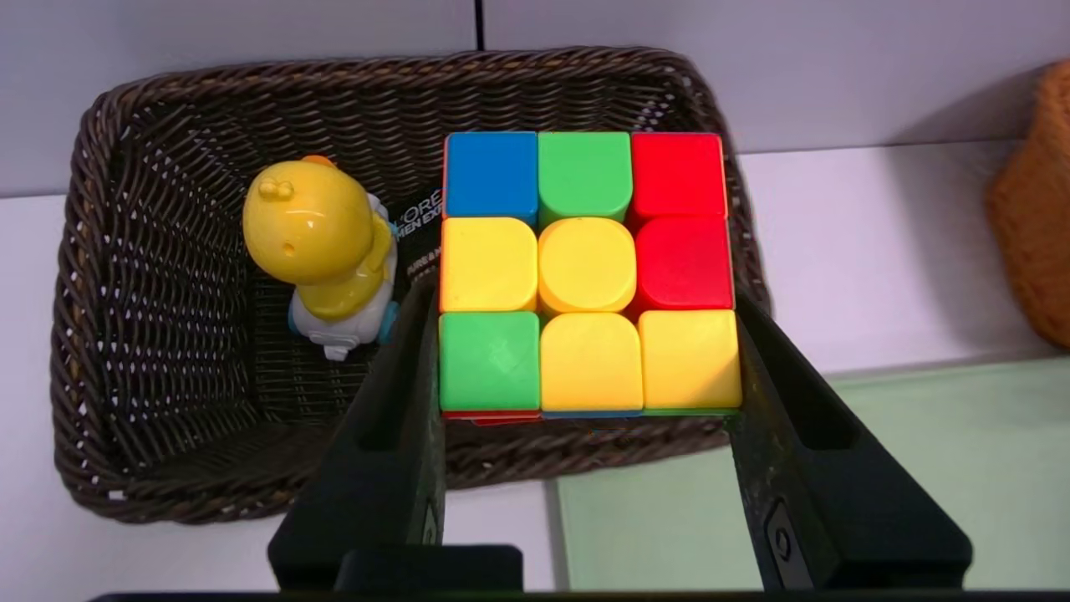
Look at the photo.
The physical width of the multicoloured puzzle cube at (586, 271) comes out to 6 centimeters.
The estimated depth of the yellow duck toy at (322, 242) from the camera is 21 centimeters.
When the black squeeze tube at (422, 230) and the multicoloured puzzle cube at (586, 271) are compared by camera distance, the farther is the black squeeze tube.
